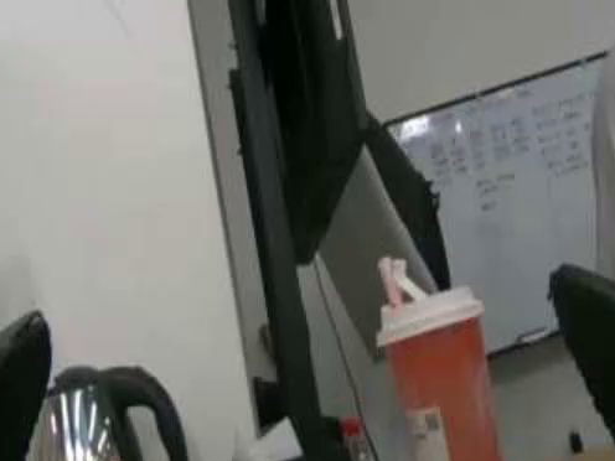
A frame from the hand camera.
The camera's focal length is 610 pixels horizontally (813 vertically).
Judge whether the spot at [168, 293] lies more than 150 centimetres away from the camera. Nope.
